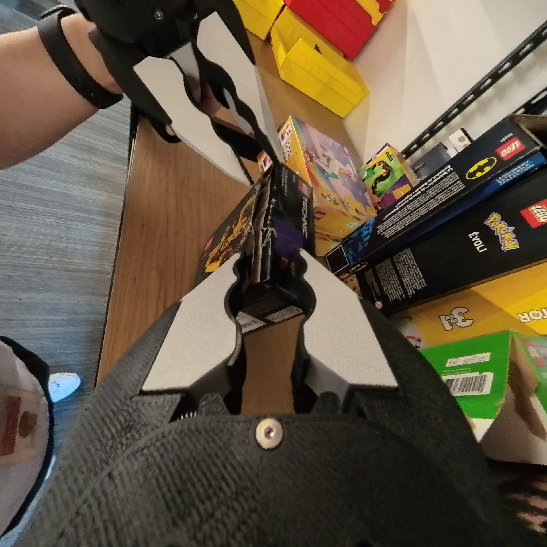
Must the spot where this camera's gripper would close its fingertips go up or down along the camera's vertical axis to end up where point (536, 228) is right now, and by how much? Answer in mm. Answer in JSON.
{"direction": "up", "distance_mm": 27}

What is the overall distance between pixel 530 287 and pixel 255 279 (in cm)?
27.0

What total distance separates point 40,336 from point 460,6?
1816 mm

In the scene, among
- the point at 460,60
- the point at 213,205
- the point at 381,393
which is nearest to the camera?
the point at 381,393

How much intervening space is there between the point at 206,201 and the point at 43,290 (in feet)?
4.257

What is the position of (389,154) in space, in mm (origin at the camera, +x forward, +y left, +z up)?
(417, -211, 216)

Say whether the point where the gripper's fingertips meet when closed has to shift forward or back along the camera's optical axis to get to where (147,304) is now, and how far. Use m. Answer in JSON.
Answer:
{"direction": "forward", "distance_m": 0.074}

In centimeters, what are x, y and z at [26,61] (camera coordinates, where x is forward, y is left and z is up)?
(20.4, 21.9, 18.8)

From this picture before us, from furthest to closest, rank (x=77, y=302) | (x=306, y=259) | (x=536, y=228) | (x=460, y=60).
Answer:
(x=77, y=302) > (x=460, y=60) > (x=536, y=228) > (x=306, y=259)

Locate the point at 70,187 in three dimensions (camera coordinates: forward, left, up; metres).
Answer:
(1.382, 1.220, 0.515)

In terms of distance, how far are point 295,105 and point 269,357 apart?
27.07 inches

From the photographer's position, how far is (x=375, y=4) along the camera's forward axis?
26.41 inches

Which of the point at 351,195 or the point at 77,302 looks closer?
the point at 351,195

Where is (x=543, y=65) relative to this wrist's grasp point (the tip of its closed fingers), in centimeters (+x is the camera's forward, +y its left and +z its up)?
(26.1, -48.9, 36.3)

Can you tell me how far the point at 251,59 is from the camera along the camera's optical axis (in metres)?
0.156

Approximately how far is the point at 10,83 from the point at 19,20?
2864mm

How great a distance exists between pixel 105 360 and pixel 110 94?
0.848 feet

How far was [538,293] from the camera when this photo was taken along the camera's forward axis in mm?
215

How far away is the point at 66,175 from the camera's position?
55.22 inches

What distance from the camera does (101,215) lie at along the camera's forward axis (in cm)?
140.3

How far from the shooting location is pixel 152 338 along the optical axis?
0.078 m

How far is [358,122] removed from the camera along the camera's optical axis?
768 millimetres

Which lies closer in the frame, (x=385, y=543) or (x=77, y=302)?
(x=385, y=543)

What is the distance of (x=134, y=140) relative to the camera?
12.43 inches

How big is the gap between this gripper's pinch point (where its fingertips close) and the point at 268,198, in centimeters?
4.3

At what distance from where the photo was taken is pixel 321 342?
0.076 metres

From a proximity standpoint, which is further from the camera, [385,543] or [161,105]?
[161,105]
